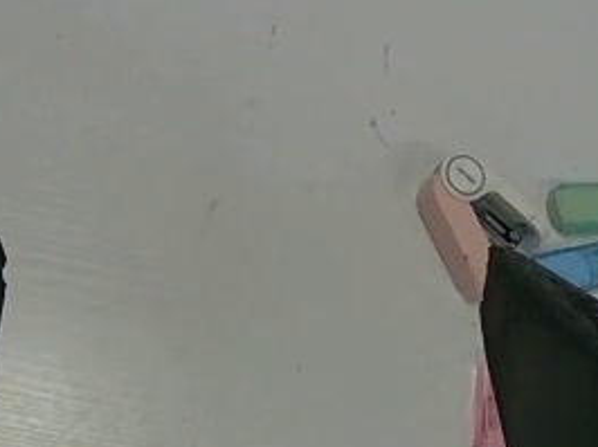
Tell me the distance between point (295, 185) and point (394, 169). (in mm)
55
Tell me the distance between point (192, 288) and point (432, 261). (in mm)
122
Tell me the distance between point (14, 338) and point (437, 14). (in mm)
286
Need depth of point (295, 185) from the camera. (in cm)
43.9
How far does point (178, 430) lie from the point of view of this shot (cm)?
38.7
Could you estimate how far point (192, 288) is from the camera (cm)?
40.8
